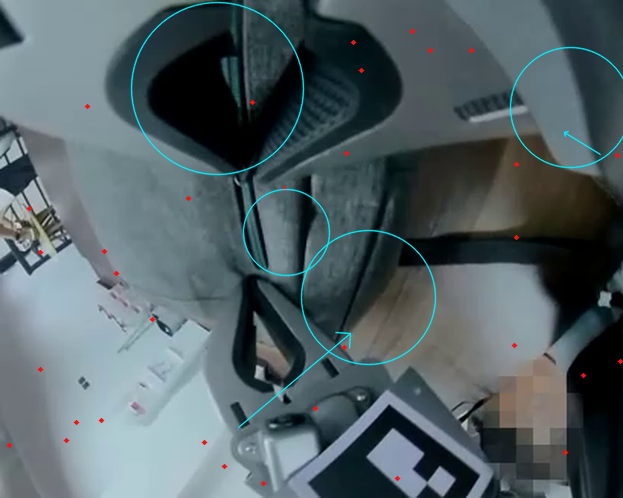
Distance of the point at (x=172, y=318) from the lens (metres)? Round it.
about 2.1 m
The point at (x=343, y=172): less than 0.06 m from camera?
no
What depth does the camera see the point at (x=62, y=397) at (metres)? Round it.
about 1.2 m
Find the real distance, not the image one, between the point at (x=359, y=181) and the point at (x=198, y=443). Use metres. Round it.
about 2.3 m
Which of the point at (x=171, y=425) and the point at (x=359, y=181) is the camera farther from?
the point at (x=171, y=425)
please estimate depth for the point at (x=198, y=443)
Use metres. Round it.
about 1.4 m
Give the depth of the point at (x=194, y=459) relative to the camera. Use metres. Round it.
about 1.3 m
